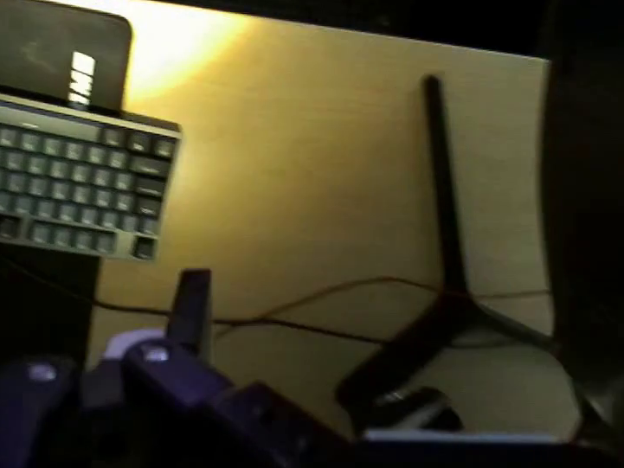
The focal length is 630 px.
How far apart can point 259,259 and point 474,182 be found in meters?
0.258

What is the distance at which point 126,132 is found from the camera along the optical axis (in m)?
0.559

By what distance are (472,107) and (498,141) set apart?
2.06 inches

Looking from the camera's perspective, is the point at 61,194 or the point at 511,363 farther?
the point at 511,363

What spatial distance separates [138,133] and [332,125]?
19.9cm

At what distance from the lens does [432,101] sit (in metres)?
0.674

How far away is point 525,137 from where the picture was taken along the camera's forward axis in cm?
72.6

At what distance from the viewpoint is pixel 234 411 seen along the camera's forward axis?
9.1cm

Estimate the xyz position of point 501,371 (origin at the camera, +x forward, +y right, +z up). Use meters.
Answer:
(0.824, 0.239, -0.174)

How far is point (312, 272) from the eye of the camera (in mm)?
696

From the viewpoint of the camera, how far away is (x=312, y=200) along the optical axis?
0.669m

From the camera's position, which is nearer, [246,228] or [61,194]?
[61,194]

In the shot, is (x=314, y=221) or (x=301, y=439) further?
(x=314, y=221)

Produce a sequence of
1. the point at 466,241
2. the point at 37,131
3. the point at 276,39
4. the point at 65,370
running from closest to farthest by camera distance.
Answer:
the point at 65,370
the point at 37,131
the point at 276,39
the point at 466,241

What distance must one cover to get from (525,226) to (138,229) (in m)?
0.450

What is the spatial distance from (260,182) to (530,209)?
32.9cm

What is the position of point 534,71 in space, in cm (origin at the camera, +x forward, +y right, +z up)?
(70.1, 24.0, 17.7)

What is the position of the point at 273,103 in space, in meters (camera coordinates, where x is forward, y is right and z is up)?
(0.622, -0.039, 0.129)

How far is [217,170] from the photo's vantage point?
2.053ft

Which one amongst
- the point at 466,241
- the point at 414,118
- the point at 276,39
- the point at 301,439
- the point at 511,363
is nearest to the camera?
the point at 301,439

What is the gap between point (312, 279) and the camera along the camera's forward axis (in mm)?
700

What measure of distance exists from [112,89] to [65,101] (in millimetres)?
43

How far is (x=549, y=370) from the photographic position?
2.780ft
